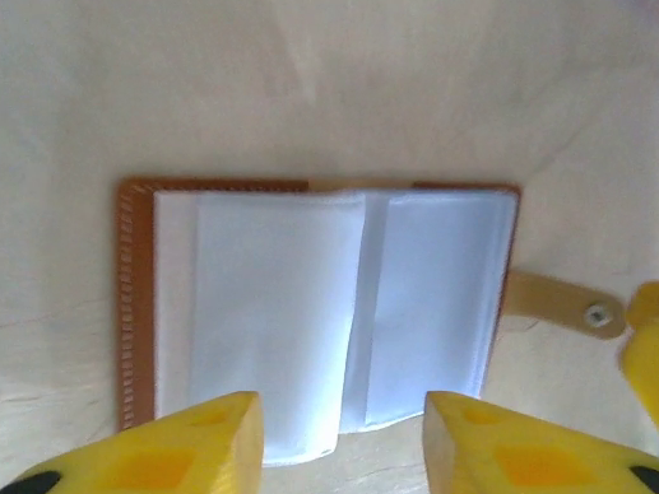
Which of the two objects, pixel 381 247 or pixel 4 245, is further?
pixel 381 247

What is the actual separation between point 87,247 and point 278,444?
0.315 feet

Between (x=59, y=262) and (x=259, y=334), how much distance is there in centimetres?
6.3

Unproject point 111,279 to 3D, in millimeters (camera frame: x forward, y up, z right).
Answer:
(146, -9, -63)

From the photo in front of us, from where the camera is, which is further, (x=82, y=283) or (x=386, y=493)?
(x=386, y=493)

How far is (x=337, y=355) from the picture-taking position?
182 mm

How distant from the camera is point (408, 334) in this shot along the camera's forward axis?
0.643 ft

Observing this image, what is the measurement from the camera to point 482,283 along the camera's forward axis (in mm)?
206

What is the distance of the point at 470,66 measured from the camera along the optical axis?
185mm

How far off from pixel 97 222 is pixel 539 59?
0.178 meters

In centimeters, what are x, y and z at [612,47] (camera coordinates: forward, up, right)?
(22.0, 9.0, 12.8)

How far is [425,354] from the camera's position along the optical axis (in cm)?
20.3

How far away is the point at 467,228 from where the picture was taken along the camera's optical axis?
0.641 feet

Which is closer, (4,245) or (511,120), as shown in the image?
(4,245)

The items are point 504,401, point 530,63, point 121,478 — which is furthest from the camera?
point 504,401

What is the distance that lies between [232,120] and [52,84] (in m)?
0.048

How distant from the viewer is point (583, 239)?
249mm

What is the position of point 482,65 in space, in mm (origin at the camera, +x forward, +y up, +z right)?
(188, 70, 59)

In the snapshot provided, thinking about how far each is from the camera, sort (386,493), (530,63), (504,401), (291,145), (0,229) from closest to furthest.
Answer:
(0,229) → (291,145) → (530,63) → (386,493) → (504,401)

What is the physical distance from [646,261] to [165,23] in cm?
28.1

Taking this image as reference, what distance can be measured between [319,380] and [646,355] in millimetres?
104

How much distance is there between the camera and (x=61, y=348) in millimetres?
145

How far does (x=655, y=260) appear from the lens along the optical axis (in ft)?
0.948
